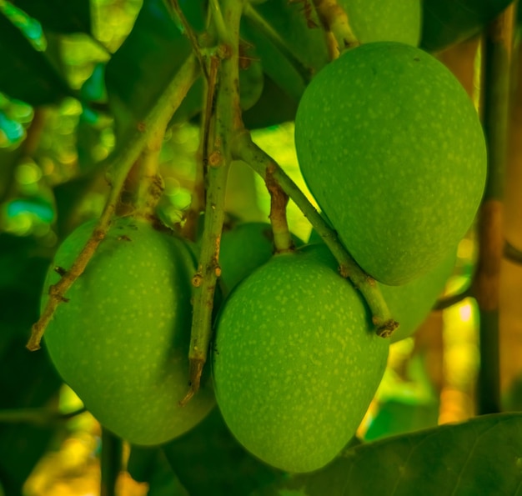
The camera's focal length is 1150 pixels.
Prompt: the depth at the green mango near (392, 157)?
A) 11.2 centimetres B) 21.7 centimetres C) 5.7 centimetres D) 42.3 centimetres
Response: D

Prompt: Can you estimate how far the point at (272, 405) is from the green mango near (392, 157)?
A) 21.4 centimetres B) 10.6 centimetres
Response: B

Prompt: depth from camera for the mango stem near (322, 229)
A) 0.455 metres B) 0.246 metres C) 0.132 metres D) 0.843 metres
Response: A

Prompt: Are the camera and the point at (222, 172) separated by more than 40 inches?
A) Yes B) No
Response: B

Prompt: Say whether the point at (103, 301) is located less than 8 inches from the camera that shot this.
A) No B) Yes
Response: A

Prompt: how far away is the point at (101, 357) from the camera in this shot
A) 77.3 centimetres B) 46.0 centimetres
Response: B

